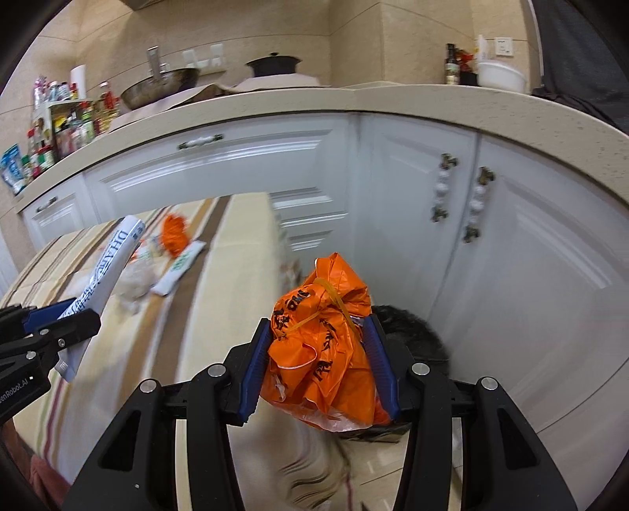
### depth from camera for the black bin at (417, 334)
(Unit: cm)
47.4

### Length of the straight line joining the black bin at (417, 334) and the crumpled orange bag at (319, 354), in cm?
44.9

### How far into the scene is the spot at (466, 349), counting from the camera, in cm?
36.4

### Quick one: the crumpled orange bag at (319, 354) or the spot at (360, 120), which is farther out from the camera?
spot at (360, 120)

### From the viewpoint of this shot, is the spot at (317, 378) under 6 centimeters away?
No

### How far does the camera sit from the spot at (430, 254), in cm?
43.8

